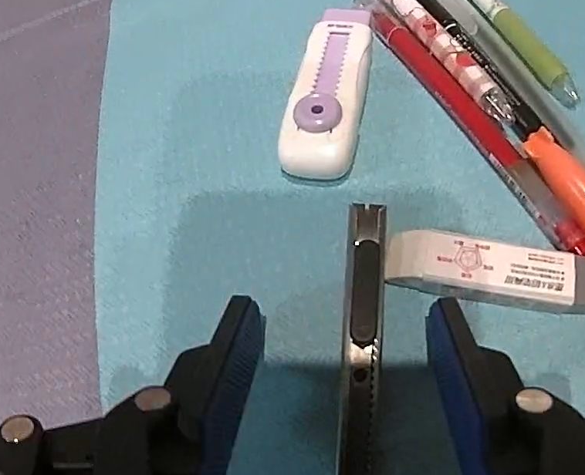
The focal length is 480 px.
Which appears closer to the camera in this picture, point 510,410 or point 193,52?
point 510,410

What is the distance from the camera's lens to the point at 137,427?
0.075 meters

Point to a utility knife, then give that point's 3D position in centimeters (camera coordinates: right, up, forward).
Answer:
[360, 381], at (1.7, -3.7, 11.7)

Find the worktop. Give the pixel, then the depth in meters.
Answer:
(25, 89), 0.199 meters

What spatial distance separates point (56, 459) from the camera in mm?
73

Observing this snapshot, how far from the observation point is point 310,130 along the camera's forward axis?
144 mm

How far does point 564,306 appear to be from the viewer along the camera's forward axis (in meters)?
0.117

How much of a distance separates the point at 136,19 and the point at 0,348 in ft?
0.539

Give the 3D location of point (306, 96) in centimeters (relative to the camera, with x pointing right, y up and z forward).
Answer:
(0.4, 4.6, 14.9)

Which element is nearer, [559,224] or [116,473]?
[116,473]

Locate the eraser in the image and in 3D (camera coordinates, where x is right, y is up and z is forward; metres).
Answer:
(495,268), at (0.055, -0.009, 0.122)

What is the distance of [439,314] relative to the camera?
109 millimetres

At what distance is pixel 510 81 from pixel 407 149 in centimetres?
5.2

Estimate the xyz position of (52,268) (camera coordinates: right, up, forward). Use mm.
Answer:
(-85, -13, 152)

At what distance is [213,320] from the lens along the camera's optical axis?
13.7 centimetres

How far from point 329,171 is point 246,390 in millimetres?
72

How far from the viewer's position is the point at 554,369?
115 mm

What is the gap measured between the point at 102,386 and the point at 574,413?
0.124 metres

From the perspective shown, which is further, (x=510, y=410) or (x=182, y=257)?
(x=182, y=257)

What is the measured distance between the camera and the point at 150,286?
145 millimetres
